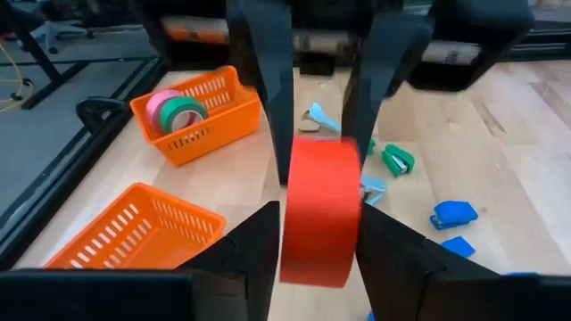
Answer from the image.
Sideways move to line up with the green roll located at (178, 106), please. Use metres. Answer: Maybe 0.150 metres to the left.
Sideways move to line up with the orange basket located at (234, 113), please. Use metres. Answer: Maybe 0.078 metres to the left.
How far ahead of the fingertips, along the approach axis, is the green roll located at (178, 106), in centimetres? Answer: Looks like 27.1 centimetres.
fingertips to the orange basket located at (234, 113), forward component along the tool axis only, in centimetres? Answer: The orange basket located at (234, 113) is 26.4 centimetres ahead.
